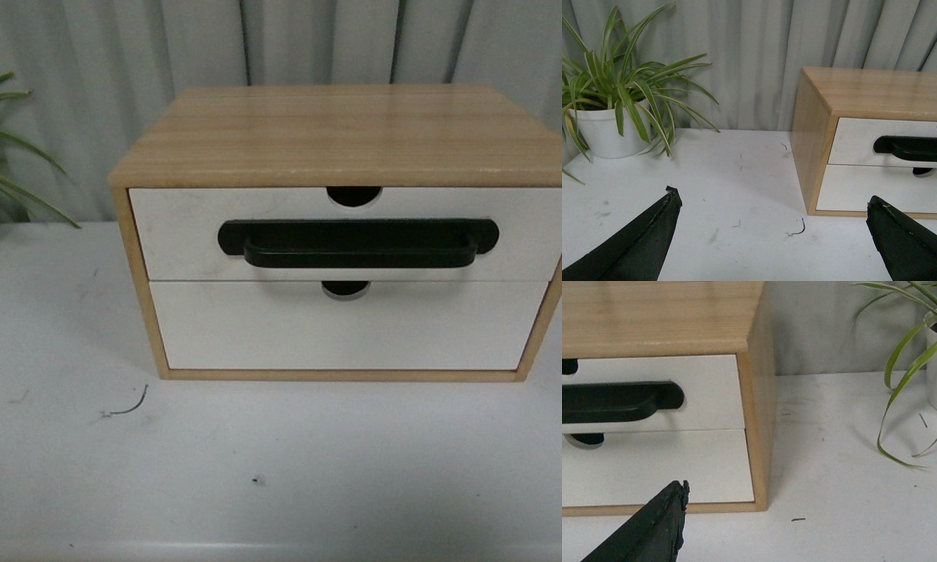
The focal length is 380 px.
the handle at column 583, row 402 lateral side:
left
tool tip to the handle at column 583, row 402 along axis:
20.5 cm
